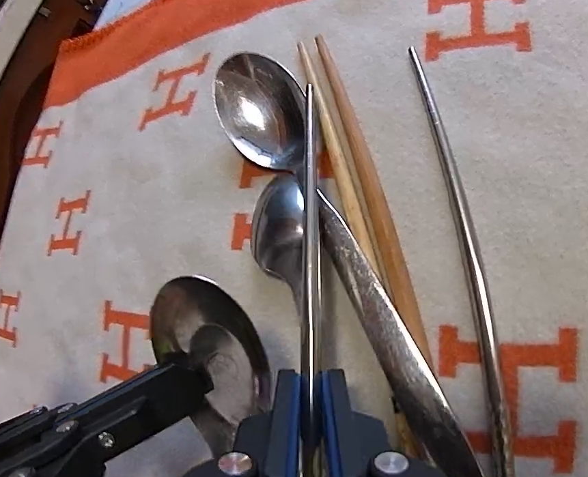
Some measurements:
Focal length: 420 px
The large spoon @ [257, 117] to the metal chopstick @ [311, 226], how far? Reply in plain English.
Answer:
Close to 2.4 inches.
Pixel [26, 396] to pixel [73, 472], how far? Reply in plain English.
Answer:
Close to 7.9 inches.
Pixel [145, 233] to pixel [307, 197], how far? Reply in plain English.
Answer:
Close to 4.1 inches.
Pixel [9, 136] to pixel [434, 200], how far? Reply in plain English.
Answer:
Close to 17.1 inches.
